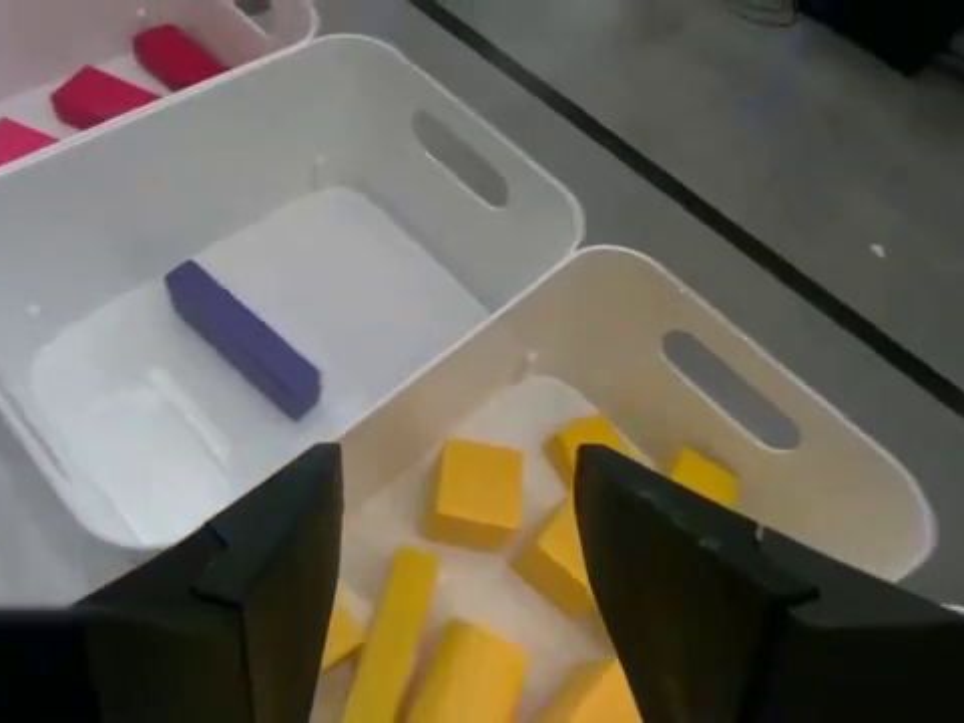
The yellow block at (386, 661) is not as close as the purple block at (217, 314) to which side edge of the photo, right or left?
Left

Going by the picture, should the purple block at (217, 314) be shifted left or right to make it more off-centre?
Left

